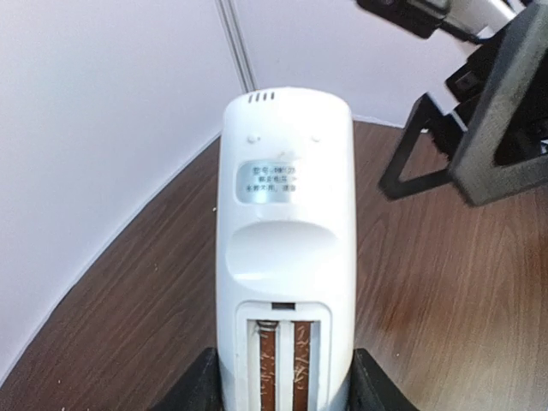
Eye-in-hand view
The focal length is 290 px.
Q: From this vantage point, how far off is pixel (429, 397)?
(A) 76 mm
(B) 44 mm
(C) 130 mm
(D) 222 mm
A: D
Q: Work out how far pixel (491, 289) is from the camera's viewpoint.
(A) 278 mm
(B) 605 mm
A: A
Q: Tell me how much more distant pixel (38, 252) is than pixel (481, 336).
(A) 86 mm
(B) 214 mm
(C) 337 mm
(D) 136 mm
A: D
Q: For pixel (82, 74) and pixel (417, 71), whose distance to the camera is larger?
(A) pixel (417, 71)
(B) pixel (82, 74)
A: A
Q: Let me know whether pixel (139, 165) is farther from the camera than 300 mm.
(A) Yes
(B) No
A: A
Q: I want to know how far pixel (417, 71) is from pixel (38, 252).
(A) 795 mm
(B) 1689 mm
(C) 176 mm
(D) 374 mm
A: A
